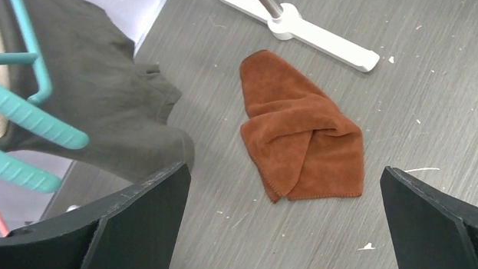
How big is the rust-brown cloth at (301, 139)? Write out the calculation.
Physical size ≈ 21.4 cm
Edges: (297, 70), (306, 199)
Apparent size = √((306 − 297)² + (199 − 70)²) = 129 px
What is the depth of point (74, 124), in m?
0.244
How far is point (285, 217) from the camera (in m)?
0.512
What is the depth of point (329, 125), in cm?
46.6
